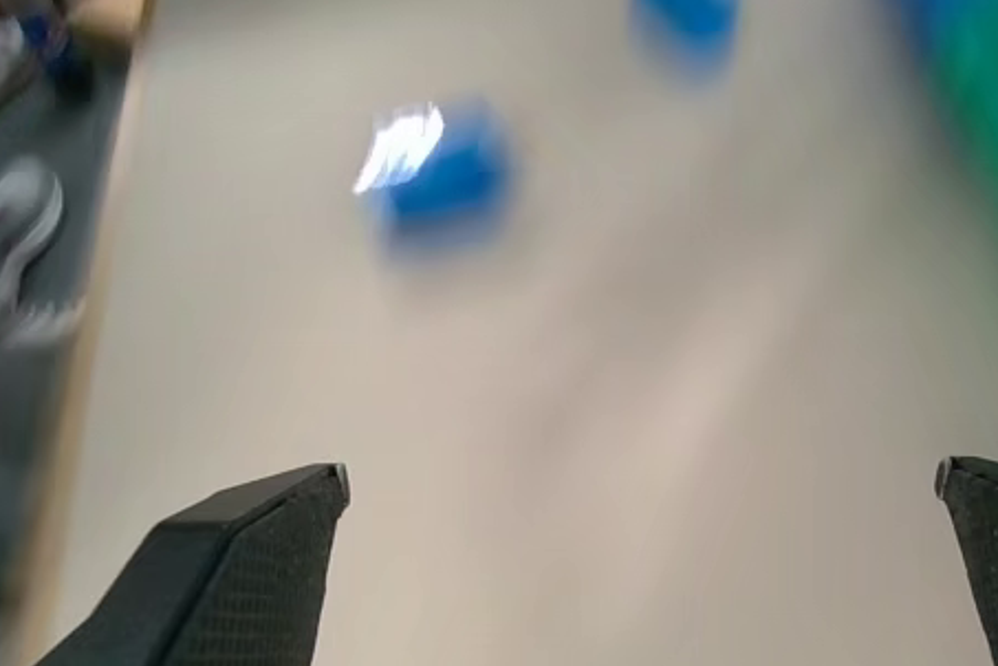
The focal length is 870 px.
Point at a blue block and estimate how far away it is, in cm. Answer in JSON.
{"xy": [435, 164], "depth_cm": 24.1}
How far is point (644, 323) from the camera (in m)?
0.222
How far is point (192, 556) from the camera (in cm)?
7.1
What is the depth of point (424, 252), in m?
0.234
